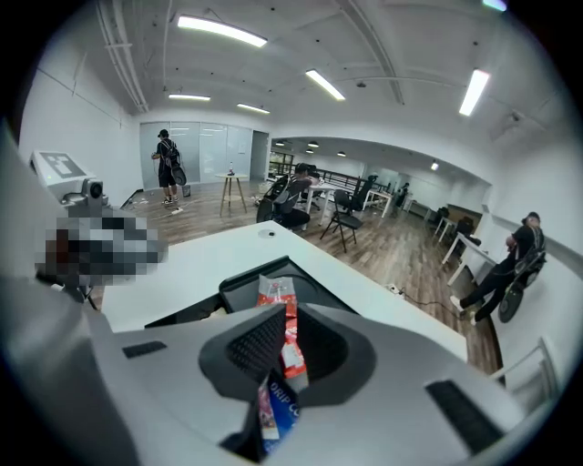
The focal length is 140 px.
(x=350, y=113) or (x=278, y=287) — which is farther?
(x=350, y=113)

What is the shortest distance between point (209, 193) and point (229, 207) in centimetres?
139.4

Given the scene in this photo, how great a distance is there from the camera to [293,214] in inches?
75.92

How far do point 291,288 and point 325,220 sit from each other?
2.671m

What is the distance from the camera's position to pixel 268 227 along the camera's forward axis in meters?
0.546

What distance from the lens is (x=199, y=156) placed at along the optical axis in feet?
13.038

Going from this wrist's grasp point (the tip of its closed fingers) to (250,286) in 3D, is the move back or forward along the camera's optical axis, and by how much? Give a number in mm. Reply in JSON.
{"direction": "forward", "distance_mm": 94}

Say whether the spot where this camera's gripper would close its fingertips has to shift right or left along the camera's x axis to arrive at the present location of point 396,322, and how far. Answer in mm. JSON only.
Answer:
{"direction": "right", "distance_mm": 244}

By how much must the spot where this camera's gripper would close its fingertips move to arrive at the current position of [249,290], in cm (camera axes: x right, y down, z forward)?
(-5.8, 2.9, 8.7)

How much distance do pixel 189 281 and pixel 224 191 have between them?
2.374m

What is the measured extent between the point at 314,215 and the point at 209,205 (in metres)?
2.298

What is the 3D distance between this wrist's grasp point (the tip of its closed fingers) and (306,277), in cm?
13.5

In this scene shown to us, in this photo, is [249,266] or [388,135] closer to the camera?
[249,266]

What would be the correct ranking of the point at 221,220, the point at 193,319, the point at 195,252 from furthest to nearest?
the point at 221,220 → the point at 195,252 → the point at 193,319

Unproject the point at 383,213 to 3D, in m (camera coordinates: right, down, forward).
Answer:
(2.908, -0.716, 3.894)

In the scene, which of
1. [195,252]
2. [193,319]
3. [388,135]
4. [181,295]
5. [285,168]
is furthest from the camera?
[285,168]

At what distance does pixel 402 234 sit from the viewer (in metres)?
2.960

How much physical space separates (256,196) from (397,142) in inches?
157.98

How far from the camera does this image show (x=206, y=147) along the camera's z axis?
4012mm

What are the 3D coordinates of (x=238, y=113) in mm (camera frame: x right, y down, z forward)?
(-2067, -4686, 4031)

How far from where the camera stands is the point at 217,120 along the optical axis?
3.743m

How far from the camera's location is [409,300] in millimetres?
1204

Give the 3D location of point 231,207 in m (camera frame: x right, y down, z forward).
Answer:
(-1.296, -0.618, 2.780)

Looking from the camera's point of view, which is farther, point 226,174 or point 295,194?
point 226,174

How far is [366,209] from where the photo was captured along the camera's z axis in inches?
172.23

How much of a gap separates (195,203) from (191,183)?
2.464 meters

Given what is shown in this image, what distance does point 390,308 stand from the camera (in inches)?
10.63
